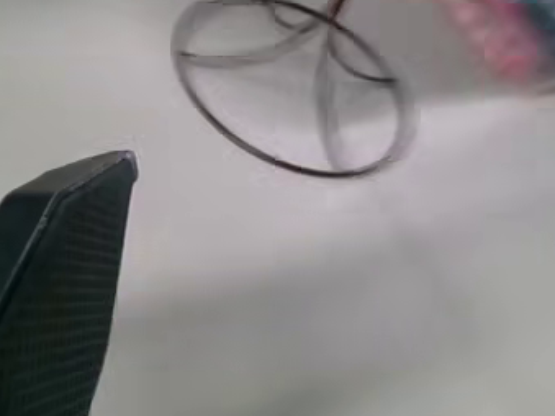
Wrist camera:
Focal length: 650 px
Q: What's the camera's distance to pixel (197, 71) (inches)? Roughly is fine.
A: 15
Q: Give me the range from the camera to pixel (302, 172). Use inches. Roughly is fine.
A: 15
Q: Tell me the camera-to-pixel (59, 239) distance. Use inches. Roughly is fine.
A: 3
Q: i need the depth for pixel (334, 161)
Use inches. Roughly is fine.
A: 16
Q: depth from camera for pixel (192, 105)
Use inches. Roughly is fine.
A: 15
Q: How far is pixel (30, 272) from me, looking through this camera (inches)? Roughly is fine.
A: 3
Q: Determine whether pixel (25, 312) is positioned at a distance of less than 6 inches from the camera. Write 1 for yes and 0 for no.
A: 1
